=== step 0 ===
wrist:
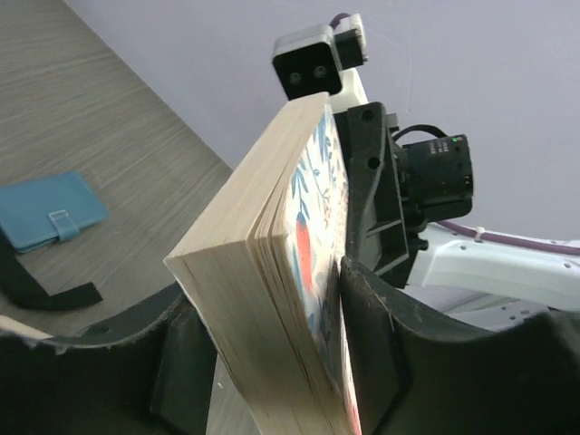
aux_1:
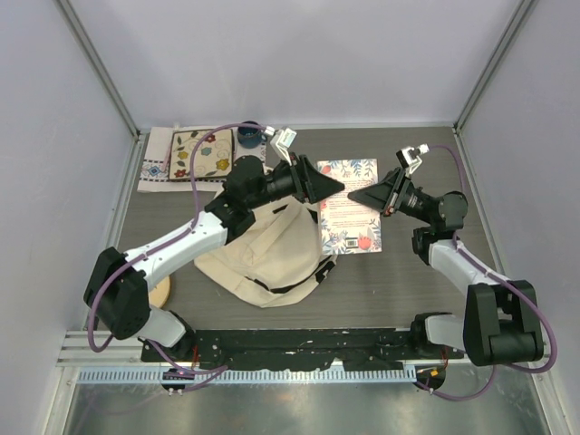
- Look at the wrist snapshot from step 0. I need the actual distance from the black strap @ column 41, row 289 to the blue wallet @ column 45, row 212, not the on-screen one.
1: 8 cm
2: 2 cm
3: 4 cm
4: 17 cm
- 1
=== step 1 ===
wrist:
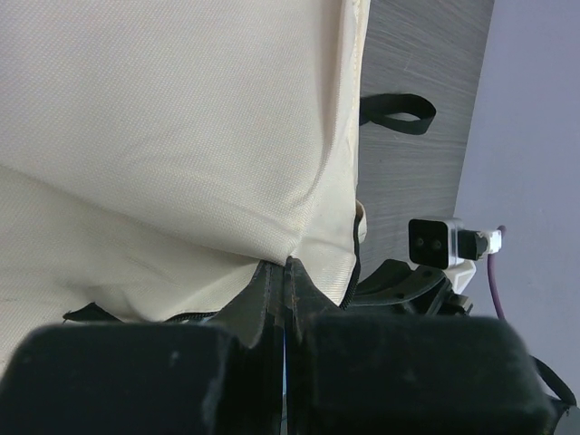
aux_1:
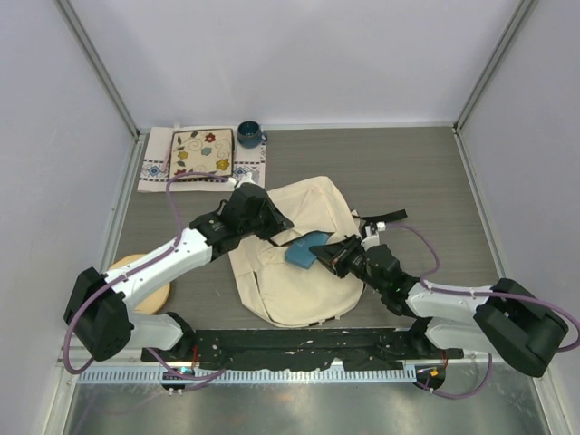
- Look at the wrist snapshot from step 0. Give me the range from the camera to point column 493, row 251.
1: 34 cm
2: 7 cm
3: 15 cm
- 1
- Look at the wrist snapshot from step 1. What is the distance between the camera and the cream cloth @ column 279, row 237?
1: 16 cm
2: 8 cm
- 1
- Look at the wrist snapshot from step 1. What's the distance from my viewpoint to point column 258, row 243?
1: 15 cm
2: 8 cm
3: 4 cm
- 1
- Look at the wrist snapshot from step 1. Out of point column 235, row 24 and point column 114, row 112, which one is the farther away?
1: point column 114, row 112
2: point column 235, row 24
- 2
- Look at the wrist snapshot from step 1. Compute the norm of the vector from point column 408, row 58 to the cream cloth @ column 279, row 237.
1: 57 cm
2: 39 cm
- 2
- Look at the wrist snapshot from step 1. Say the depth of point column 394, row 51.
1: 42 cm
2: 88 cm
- 1
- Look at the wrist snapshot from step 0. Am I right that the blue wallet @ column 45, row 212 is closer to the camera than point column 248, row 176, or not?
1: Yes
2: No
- 2
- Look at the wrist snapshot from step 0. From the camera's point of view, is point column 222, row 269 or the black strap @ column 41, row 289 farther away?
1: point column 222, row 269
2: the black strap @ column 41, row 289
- 2
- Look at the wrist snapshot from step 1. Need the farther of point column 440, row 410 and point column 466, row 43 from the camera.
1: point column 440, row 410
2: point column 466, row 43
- 2
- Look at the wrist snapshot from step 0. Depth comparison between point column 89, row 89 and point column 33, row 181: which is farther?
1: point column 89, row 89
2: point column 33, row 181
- 1
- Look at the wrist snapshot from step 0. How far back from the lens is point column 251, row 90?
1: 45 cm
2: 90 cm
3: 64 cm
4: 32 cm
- 3
